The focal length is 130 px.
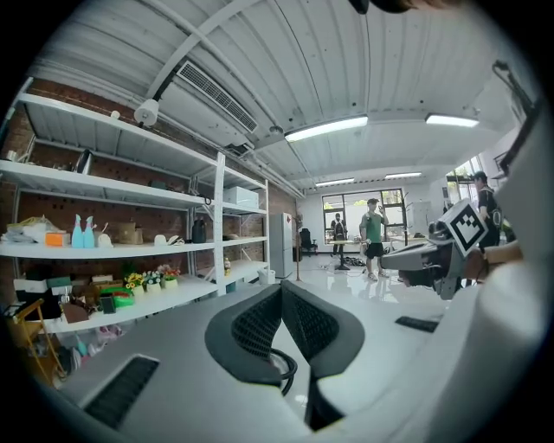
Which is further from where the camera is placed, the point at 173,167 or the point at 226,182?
the point at 226,182

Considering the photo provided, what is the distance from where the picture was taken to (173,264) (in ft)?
4.297

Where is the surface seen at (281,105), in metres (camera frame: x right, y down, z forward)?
(0.038, -1.657, 1.535)

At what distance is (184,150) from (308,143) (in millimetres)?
2356

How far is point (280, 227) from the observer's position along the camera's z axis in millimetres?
2940

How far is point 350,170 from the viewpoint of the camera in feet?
11.112

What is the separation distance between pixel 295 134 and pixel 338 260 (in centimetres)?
399.4

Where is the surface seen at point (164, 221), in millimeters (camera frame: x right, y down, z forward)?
(-1347, 15, 1248)

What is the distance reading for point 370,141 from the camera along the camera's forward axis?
2.255 metres

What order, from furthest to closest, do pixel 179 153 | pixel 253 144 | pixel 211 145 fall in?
pixel 253 144 > pixel 211 145 > pixel 179 153

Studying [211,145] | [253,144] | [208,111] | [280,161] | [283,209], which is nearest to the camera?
[208,111]

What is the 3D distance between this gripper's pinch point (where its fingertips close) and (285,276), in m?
3.014

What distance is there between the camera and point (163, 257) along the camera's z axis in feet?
3.941

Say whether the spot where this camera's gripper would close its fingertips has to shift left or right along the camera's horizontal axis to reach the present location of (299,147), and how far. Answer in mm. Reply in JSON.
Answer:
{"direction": "right", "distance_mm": 428}

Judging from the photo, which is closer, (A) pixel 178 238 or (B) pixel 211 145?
(A) pixel 178 238

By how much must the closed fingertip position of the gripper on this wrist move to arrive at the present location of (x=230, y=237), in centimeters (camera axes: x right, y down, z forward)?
(-58.6, 14.8, 139.5)

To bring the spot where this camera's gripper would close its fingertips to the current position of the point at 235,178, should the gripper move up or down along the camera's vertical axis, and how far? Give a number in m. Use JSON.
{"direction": "up", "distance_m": 0.632}

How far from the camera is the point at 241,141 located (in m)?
1.860

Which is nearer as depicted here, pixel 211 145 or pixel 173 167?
pixel 173 167

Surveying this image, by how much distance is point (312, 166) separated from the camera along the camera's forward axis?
3.556 meters

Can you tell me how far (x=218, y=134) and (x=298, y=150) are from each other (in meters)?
1.757

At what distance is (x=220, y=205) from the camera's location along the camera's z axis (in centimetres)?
128.2

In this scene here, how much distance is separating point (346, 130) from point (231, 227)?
2.804 m

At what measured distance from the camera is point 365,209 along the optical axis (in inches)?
200.07

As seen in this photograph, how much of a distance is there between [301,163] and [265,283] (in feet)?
10.026

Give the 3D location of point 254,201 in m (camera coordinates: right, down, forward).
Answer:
(-0.358, -0.290, 1.909)

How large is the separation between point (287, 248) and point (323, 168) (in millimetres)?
2590
